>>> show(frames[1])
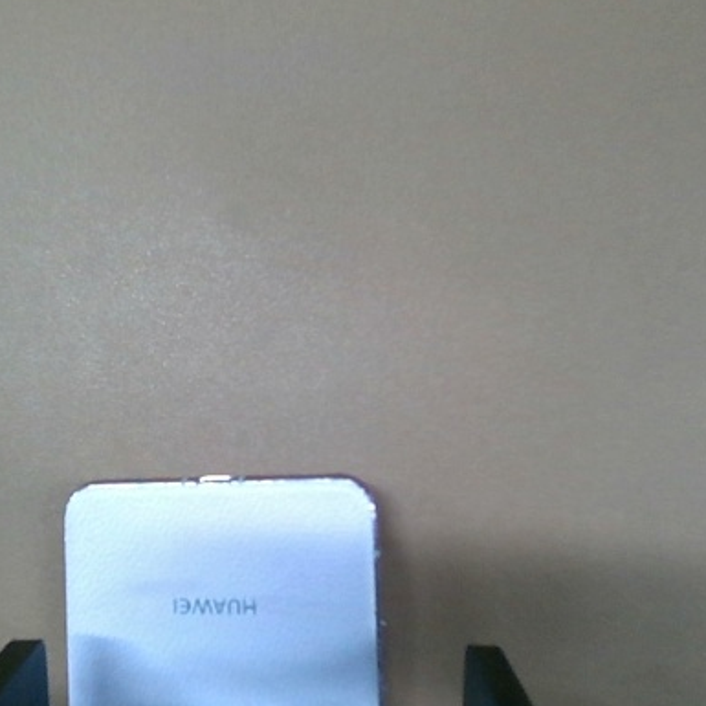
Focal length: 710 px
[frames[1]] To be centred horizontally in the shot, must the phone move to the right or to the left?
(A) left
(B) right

B

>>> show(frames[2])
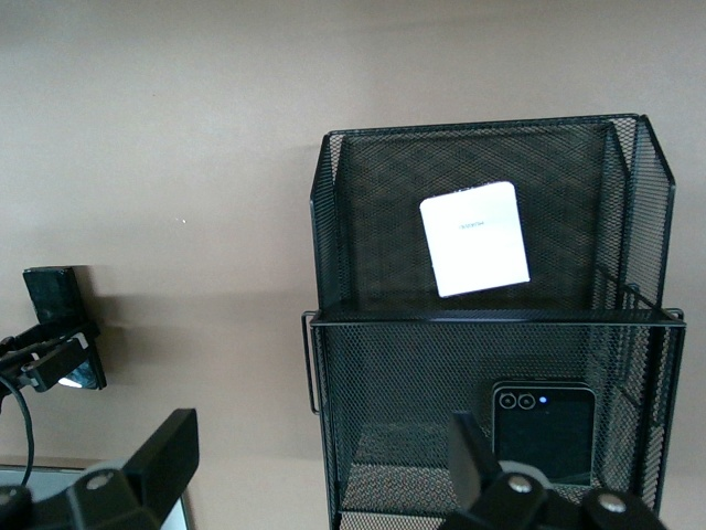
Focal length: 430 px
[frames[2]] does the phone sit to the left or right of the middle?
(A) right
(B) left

A

